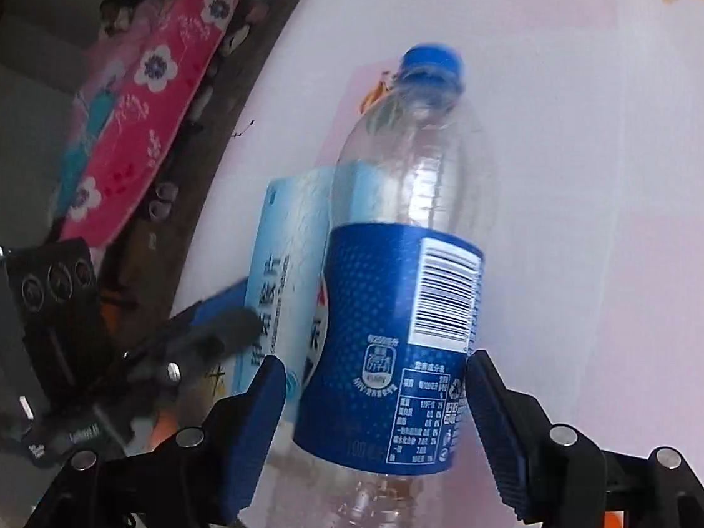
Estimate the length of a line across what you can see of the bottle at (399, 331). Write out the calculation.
True size ≈ 4.6 cm
Edge pixels: (329, 319), (471, 345)
Apparent size = √((471 - 329)² + (345 - 319)²) = 144 px
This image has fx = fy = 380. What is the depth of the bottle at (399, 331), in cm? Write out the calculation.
Depth = focal length · true size / apparent size = 380 · 4.6 / 144 = 12.1 cm
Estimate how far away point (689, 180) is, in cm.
11.6
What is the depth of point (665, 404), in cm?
10.4
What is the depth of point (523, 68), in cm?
18.2
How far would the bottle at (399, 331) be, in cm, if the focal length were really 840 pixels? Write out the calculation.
Depth = focal length · true size / apparent size = 840 · 4.6 / 144 = 26.8 cm
